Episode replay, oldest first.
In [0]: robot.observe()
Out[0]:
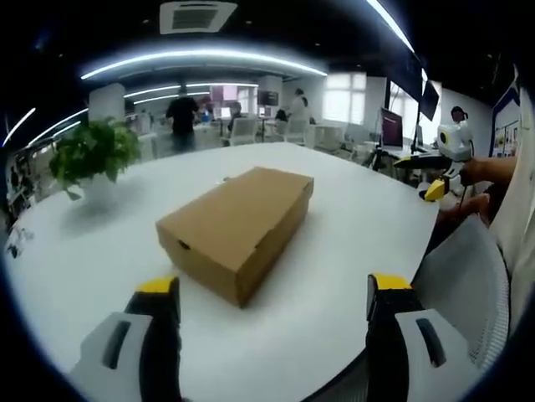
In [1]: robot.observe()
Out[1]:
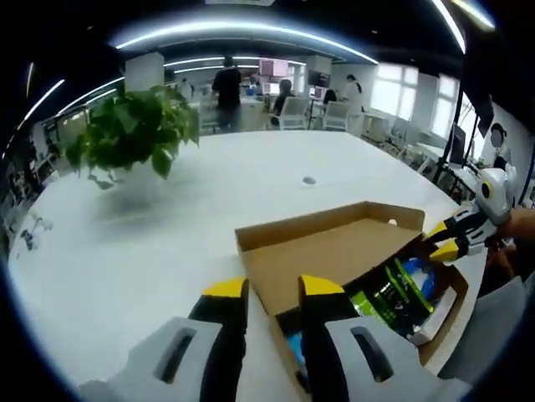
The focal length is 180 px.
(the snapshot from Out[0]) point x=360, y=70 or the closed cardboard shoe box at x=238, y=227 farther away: Point x=360, y=70
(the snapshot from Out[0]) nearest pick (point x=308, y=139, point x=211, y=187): Point x=211, y=187
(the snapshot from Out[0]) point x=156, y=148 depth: 2.55 m
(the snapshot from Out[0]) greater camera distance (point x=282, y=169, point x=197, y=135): Point x=197, y=135
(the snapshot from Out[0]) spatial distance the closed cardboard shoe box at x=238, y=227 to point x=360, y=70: 5.74 m
